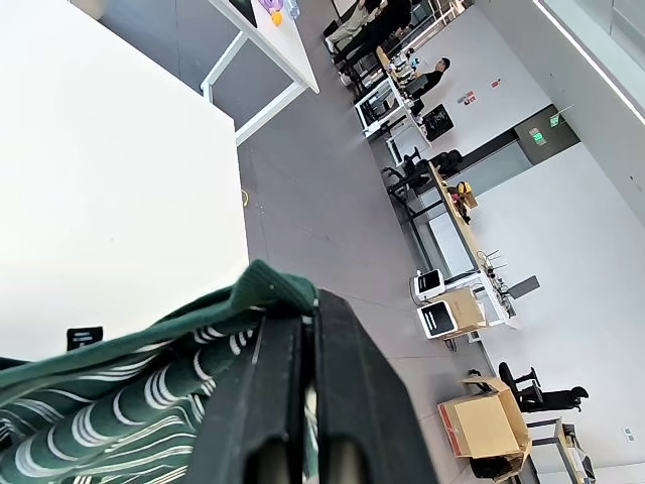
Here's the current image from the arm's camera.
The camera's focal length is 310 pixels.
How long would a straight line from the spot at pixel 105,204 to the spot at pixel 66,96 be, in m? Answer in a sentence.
Measured point to point, the spot at pixel 105,204 and the spot at pixel 66,96 are 0.173 m apart.
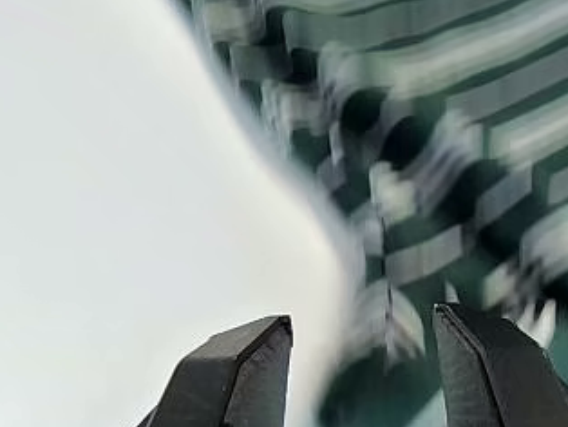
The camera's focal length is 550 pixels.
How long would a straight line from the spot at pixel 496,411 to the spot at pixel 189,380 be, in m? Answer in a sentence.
Measured point to point, the spot at pixel 496,411 and the spot at pixel 189,380 are 0.039 m apart.
